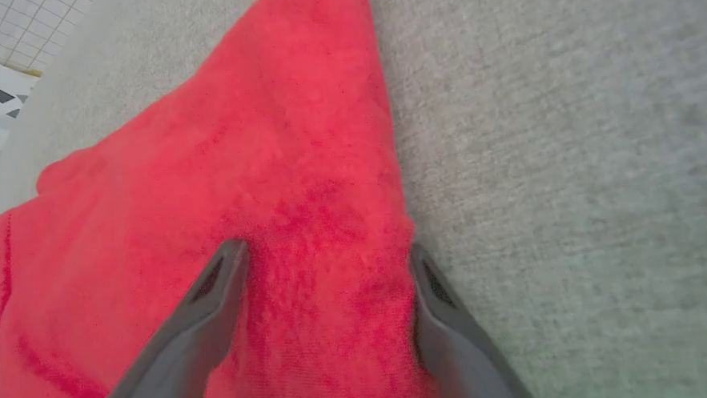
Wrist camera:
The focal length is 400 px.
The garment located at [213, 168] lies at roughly 4.9in from the camera.
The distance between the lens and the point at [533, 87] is 3.6in.
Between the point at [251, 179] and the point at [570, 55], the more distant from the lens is the point at [251, 179].
